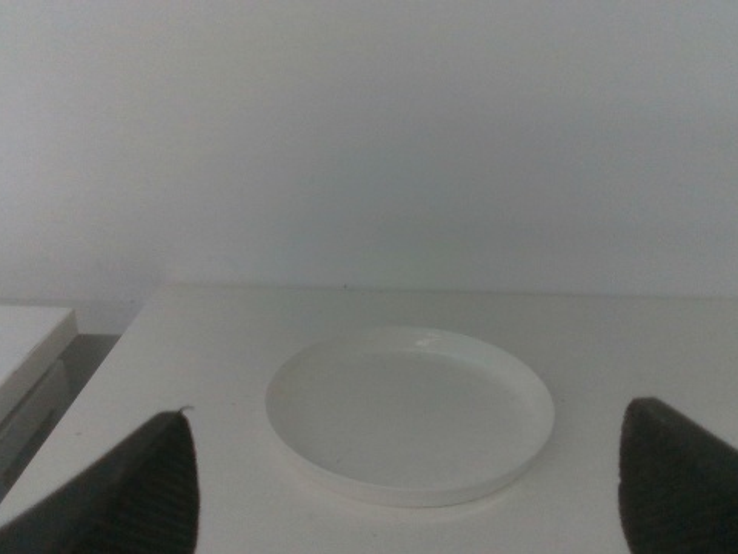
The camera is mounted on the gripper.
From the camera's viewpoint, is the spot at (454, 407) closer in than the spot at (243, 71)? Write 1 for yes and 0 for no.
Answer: 1
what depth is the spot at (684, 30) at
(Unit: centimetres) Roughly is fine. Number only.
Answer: 56
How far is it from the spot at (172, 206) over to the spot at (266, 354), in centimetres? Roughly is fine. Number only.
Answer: 18
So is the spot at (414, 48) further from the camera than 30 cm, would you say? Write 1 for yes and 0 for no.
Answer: 1
